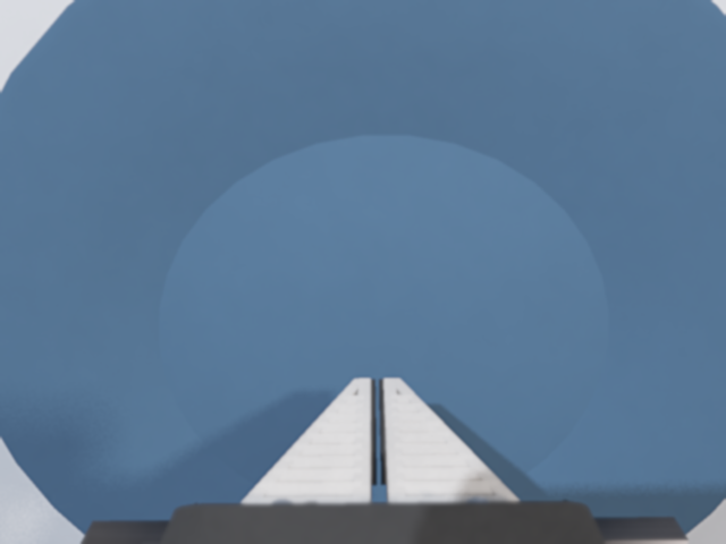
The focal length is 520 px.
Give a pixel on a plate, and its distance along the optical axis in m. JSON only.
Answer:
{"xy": [366, 244], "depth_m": 0.160}

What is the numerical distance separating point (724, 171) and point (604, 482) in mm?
116

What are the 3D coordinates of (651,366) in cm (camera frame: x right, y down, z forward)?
(9.5, 3.1, 17.2)

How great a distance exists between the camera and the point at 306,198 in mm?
154

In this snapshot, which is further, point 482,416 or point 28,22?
point 482,416

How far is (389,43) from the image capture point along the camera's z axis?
0.13 m

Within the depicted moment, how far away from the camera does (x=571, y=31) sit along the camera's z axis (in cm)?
12.6

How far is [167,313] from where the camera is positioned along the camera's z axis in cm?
17.1

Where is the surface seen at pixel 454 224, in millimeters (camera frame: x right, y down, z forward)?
(27, -14, 157)

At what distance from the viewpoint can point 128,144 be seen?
0.461 feet

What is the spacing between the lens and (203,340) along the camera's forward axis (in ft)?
0.57

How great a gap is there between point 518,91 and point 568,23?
0.74 inches

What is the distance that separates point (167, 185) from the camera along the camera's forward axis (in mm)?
149

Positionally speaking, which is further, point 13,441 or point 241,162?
point 13,441

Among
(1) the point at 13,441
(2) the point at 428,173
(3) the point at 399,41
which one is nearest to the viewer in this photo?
(3) the point at 399,41

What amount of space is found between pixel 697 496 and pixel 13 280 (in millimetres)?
237

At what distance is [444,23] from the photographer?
0.417ft
